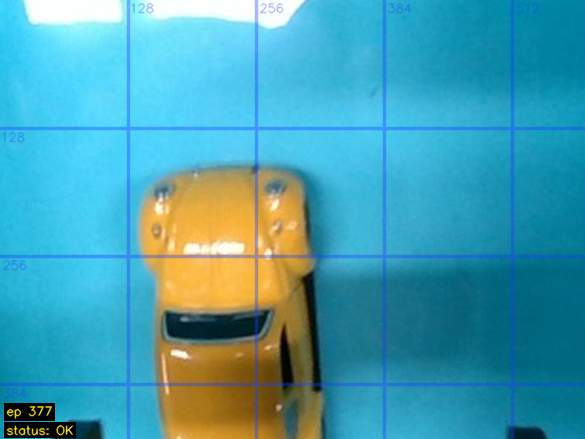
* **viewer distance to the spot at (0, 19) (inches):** 8.8
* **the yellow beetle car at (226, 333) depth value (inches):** 8.0
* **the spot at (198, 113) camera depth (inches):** 8.8
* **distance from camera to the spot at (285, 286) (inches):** 8.3
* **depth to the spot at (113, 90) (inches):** 8.8
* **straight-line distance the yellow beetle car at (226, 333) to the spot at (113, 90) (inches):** 3.2
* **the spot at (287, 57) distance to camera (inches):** 8.5
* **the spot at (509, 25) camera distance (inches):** 8.0
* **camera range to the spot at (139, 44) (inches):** 8.7
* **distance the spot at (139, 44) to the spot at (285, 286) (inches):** 3.3
